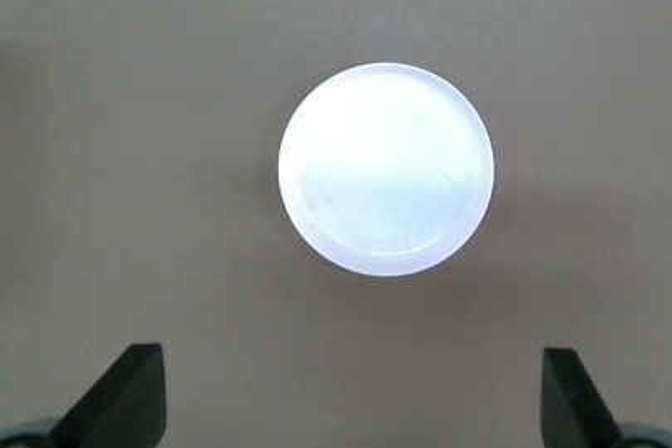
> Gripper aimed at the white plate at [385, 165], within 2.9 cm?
yep
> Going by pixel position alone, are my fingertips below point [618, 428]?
Nope.
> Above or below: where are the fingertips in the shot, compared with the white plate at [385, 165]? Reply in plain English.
The fingertips appear below the white plate at [385, 165] in the shot.
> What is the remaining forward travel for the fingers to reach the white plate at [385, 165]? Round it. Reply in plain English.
Looking down the gripper's axis, the fingertips are behind the white plate at [385, 165] by 16 in.
